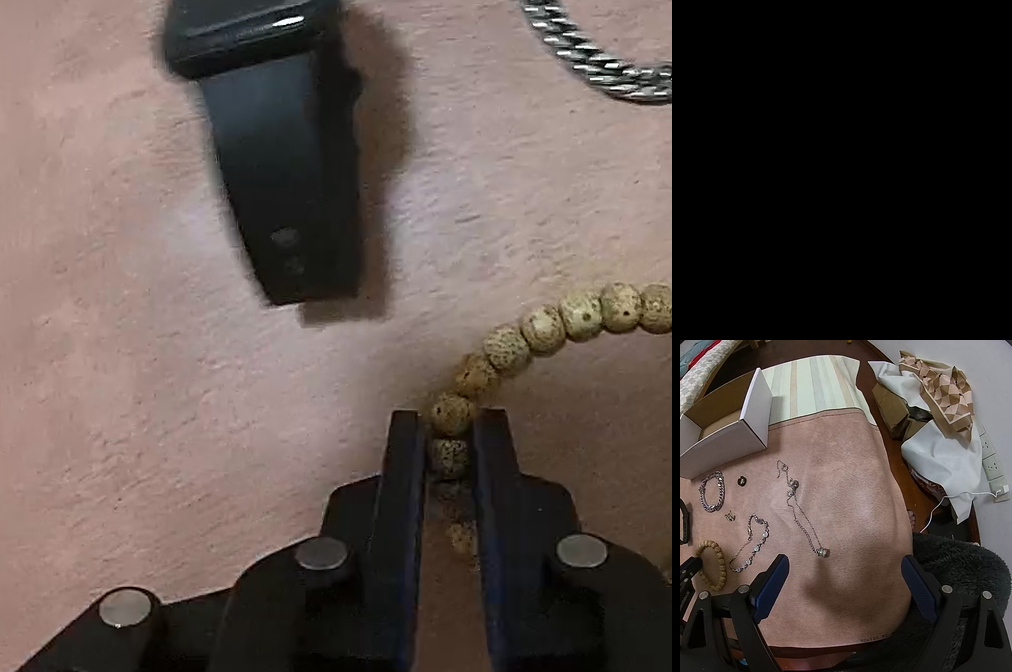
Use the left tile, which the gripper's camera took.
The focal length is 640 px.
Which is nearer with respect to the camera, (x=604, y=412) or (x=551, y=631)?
(x=551, y=631)

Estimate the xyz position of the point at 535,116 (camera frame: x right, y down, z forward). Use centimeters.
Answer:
(4.4, -4.9, 13.1)

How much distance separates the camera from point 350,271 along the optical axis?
0.392 ft

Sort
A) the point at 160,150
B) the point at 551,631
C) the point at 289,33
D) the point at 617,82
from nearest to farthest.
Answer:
the point at 551,631, the point at 289,33, the point at 617,82, the point at 160,150

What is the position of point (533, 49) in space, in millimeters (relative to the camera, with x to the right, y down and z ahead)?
(44, -66, 131)

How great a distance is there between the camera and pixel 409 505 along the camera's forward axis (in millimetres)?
93

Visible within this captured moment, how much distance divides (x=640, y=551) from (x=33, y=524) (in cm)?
15.0

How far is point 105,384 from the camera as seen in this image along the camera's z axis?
5.84 inches

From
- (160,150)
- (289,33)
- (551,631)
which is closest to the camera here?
(551,631)

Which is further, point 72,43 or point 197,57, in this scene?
point 72,43

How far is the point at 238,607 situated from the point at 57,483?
99 millimetres

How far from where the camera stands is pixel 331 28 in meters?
0.095

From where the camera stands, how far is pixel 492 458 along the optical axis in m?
0.104

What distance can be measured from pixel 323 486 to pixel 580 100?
0.340 feet

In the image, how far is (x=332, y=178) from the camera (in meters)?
0.109

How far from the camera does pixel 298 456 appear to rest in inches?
5.48

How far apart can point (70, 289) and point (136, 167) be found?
0.113 feet

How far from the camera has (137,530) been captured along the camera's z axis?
146 mm

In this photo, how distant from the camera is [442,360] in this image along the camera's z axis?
0.439ft

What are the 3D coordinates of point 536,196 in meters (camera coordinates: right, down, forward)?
(0.043, -0.030, 0.131)

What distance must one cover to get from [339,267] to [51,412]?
0.088 metres

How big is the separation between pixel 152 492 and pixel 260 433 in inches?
1.26

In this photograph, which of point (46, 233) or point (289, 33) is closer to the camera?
point (289, 33)
